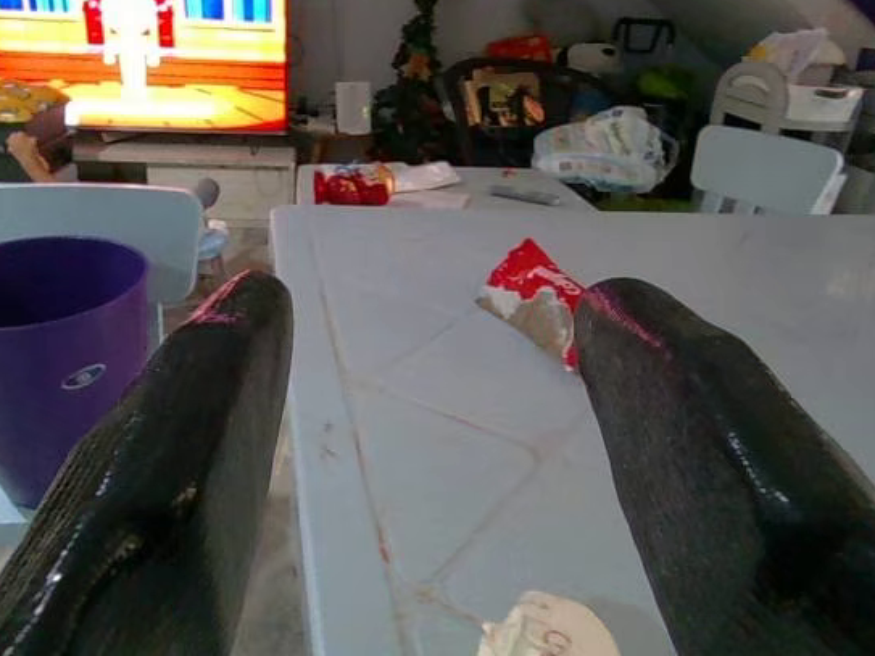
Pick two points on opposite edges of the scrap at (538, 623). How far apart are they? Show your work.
True span ≈ 4.1 cm
Opposite edges: (484, 623), (603, 623)
Span in the image = 603 - 484 = 119 px
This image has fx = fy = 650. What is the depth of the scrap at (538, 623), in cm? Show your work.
Distance = focal length · true span / span in the image = 650 · 4.1 / 119 = 22.4 cm
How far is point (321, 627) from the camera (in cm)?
22.7
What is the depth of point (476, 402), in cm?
36.3
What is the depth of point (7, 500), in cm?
86.7
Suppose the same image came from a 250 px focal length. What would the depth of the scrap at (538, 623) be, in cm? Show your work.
Distance = focal length · true span / span in the image = 250 · 4.1 / 119 = 8.6 cm
